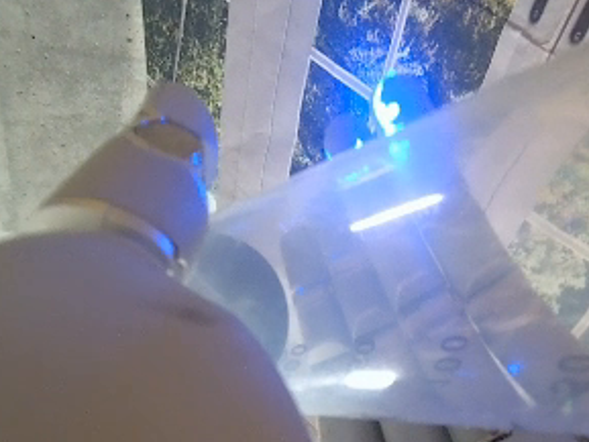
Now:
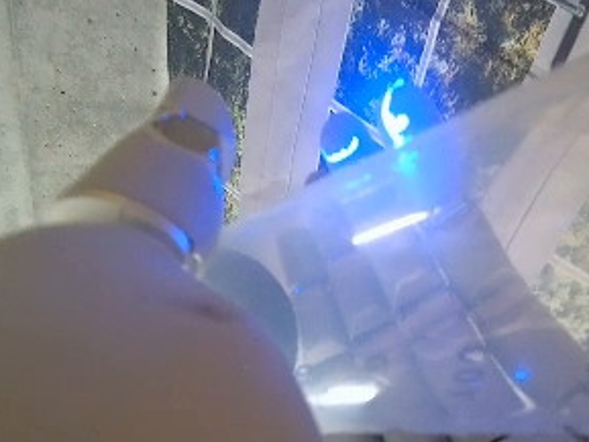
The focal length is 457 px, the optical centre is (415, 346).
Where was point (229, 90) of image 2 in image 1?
[206, 37]
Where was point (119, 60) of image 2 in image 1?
[90, 2]
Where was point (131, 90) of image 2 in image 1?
[104, 36]
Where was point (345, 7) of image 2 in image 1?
out of view
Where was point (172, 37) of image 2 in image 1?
out of view
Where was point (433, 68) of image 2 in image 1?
[412, 15]
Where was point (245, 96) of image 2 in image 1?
[223, 43]
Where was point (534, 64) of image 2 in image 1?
[514, 11]
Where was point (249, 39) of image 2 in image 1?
out of view
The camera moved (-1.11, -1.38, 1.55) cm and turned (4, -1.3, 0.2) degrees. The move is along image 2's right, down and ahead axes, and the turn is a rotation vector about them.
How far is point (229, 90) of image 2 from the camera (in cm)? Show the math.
Same point in image 1: (206, 37)
Lens distortion: small, but non-square pixels can throw off triangulation
Depth ≈ 66.6 cm
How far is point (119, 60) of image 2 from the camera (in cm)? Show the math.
Same point in image 1: (90, 2)
Lens distortion: small, but non-square pixels can throw off triangulation
Depth ≈ 71.7 cm
